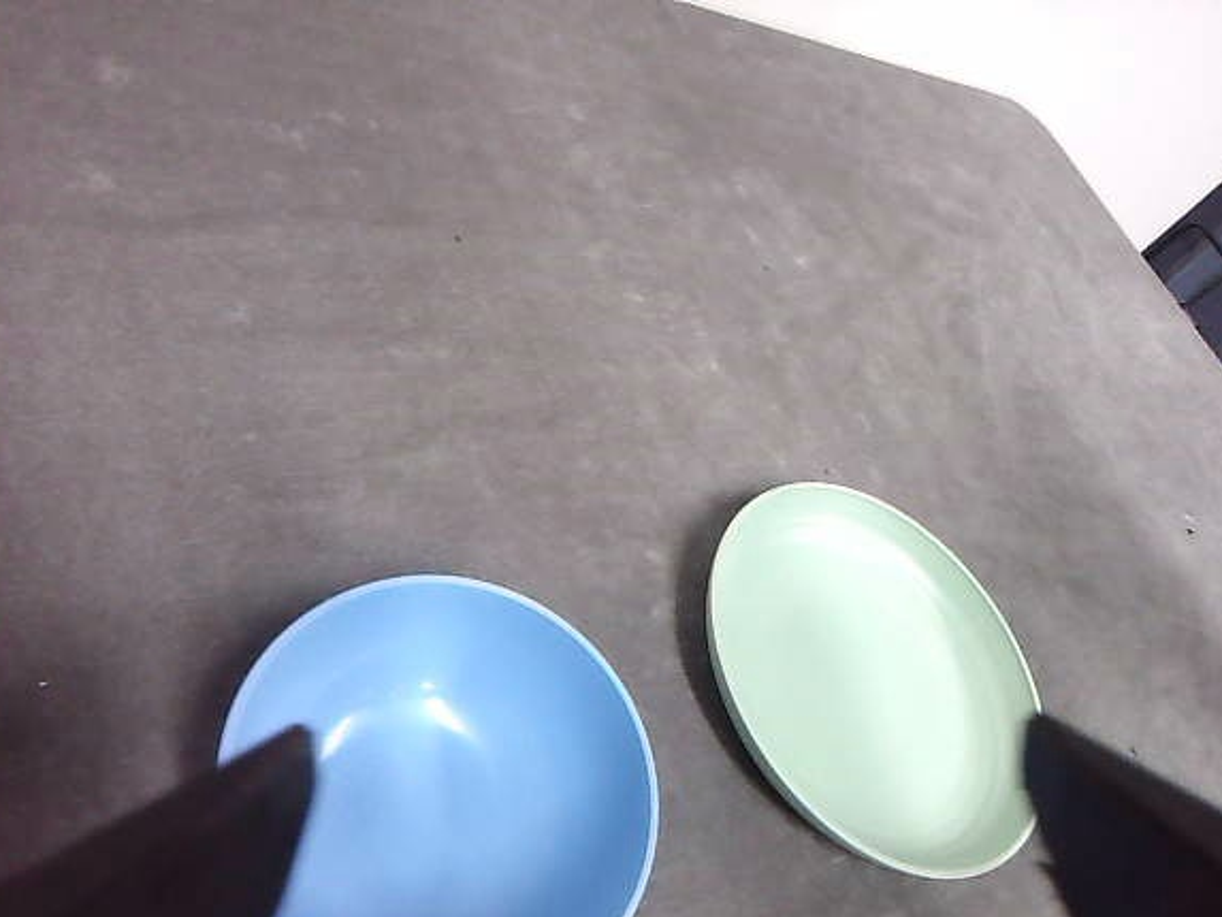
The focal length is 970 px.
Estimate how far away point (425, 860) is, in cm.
32.7
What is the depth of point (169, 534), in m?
0.341
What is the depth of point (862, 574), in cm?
51.8
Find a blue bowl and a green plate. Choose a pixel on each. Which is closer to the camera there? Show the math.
Blue bowl: at (474, 864), depth ≈ 33.2 cm
Green plate: at (877, 687), depth ≈ 47.8 cm
Compare the depths: 33.2 < 47.8
Answer: blue bowl
